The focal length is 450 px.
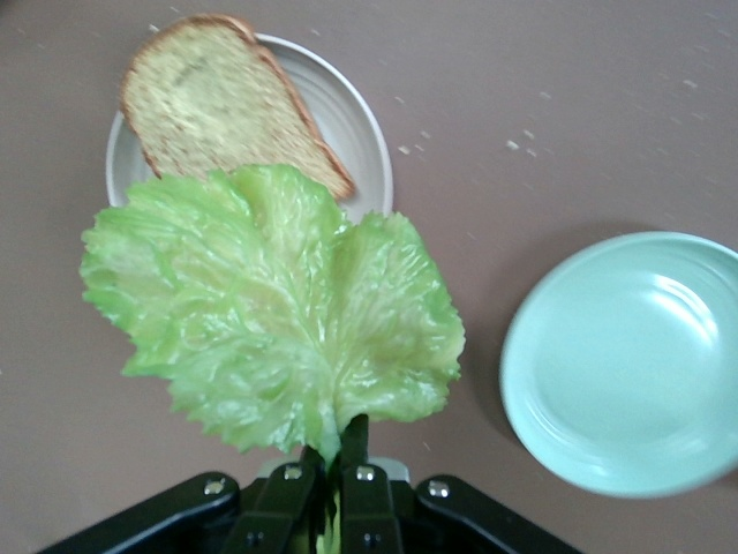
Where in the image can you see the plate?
(360, 139)

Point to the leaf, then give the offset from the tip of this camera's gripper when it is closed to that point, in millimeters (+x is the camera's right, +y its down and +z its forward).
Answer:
[271, 332], offset (-20, -43, -26)

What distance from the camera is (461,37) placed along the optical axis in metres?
0.299

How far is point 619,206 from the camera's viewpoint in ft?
1.031

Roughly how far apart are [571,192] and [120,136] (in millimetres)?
315

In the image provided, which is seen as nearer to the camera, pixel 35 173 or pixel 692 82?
pixel 692 82

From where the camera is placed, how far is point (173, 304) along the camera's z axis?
0.134 m

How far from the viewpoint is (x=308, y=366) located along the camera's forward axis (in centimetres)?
13.9

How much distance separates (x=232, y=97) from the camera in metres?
0.283

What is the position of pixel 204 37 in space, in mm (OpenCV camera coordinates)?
(-101, -146, 268)

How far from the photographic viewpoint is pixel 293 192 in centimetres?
16.0

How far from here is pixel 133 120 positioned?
286 millimetres

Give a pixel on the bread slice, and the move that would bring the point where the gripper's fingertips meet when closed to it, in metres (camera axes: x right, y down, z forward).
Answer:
(220,97), offset (-0.086, -0.176, 0.120)

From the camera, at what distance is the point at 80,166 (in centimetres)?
33.5

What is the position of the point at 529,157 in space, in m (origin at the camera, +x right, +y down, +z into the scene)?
(0.111, -0.085, 0.312)

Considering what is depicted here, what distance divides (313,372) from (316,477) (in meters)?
0.031

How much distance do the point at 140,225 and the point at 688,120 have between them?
1.121 ft

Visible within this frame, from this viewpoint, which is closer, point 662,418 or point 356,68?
point 356,68

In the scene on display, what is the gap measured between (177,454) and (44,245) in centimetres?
20.4
